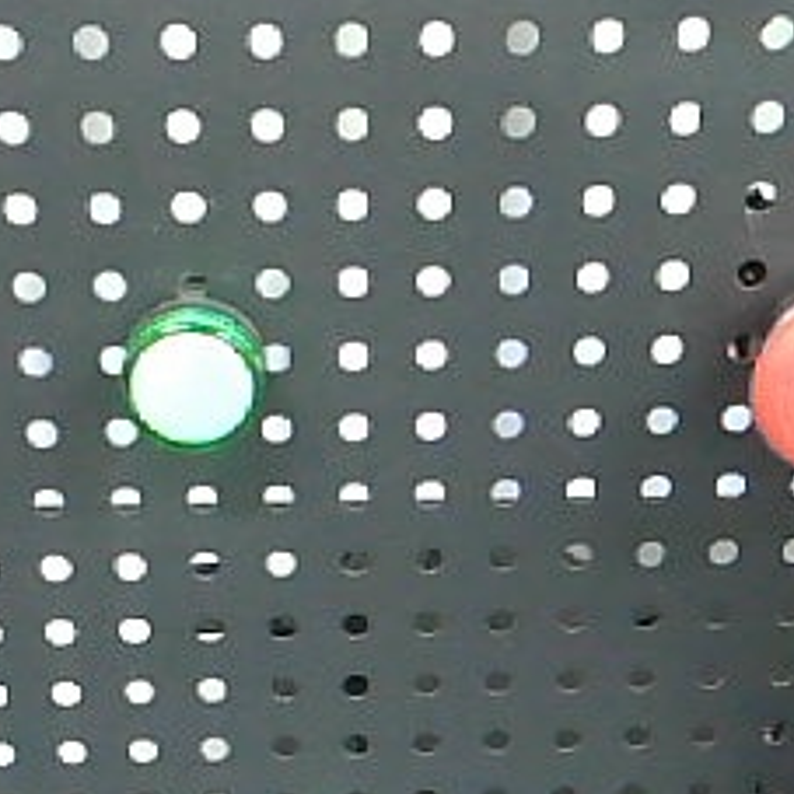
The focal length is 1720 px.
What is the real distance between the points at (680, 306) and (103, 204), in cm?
11.4
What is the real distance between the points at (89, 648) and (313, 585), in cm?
5.0
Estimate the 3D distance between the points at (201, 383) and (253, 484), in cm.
3.3
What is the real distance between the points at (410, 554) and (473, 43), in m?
0.107
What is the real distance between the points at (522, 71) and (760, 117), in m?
0.046
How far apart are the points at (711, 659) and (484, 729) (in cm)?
5.3
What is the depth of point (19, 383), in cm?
34.3
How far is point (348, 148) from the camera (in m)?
0.326
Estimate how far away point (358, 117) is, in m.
0.323
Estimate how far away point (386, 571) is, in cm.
36.7
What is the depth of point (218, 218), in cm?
33.1
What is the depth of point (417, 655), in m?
0.376
